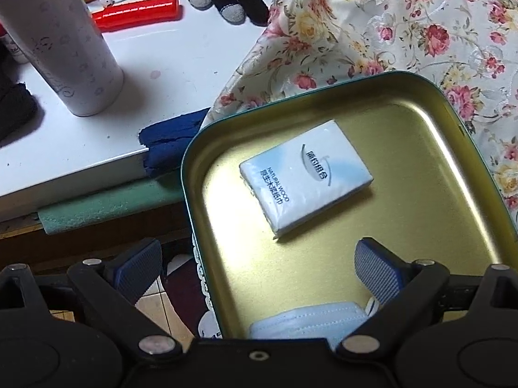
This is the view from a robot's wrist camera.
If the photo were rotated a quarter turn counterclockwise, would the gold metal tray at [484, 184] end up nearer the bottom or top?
top
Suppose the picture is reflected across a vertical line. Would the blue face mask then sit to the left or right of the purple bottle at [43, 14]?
left
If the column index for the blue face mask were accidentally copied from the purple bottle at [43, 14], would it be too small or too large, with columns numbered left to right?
too small
